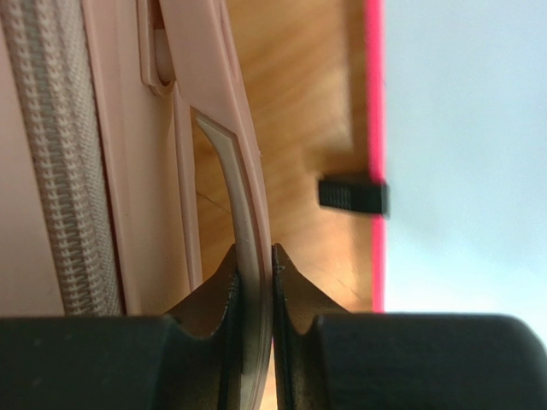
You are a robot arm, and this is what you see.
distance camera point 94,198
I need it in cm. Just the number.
9.1
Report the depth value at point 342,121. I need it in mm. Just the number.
167
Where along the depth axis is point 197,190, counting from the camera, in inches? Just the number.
7.4
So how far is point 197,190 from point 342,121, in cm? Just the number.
8.0
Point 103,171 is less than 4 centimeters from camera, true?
no
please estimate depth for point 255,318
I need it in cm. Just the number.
10.5
